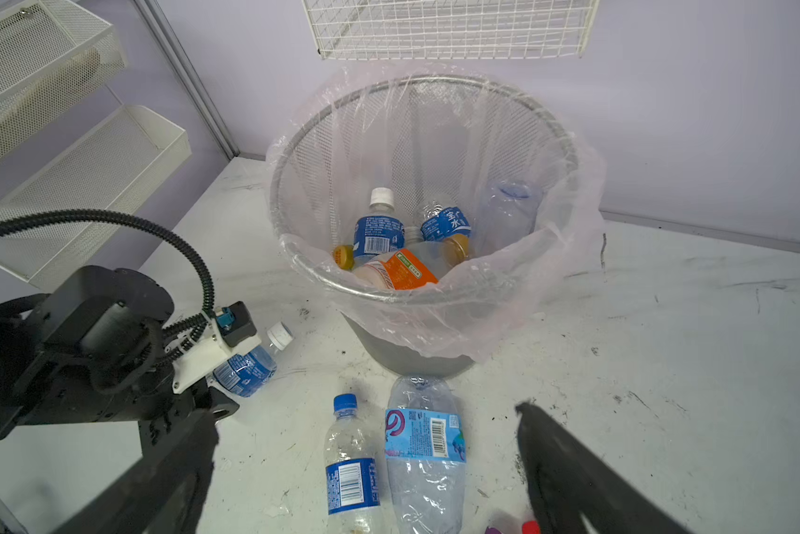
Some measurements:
(1) Left of the end effector or right of it, where's the blue Pocari Sweat label seen at column 447, row 224?
Solution: right
(2) Tell me the along-axis distance from the gripper's tips to the blue Pocari Sweat label seen at column 447, row 224. Give it in centimetres. No need to be exact.
Solution: 32 cm
